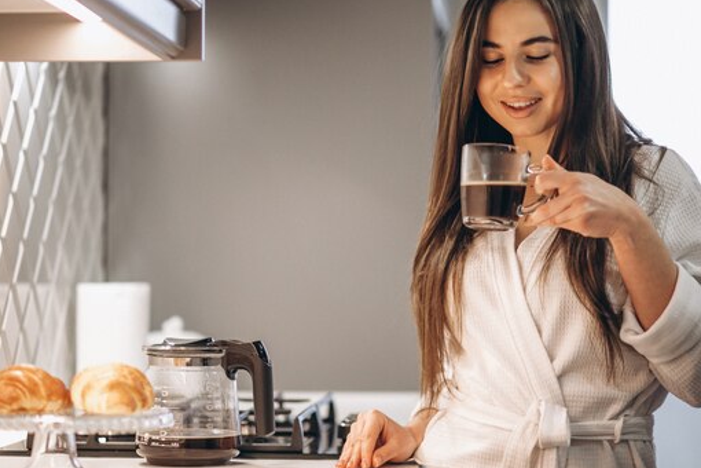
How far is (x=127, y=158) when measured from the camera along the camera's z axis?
271cm

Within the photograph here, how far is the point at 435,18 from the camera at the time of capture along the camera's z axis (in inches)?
106

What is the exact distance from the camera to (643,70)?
3.57 m

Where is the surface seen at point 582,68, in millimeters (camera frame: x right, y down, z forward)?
(323, -231, 1545)

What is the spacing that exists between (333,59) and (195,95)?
0.35m

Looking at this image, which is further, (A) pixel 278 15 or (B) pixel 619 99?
(B) pixel 619 99

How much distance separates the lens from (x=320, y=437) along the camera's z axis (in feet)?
6.36

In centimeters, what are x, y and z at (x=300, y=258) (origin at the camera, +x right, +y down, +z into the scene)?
(-12, 6, 270)

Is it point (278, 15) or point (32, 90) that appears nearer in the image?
point (32, 90)

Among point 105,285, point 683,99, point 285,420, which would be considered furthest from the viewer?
point 683,99

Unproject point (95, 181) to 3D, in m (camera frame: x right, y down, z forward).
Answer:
(-0.60, -0.13, 2.64)

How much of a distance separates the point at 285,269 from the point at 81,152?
1.82 ft

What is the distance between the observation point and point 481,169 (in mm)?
1340

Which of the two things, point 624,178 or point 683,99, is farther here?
point 683,99

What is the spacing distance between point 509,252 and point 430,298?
0.14 meters

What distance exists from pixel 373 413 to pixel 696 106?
2329 millimetres

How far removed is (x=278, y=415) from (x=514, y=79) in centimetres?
81

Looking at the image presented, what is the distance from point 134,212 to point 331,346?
0.58m

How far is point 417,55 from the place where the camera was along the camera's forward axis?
2.67m

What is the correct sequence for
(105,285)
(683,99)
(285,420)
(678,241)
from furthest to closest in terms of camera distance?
(683,99)
(105,285)
(285,420)
(678,241)

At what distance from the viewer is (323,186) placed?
8.84 feet

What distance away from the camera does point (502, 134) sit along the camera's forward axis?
1.70 meters

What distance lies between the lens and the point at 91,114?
8.56ft
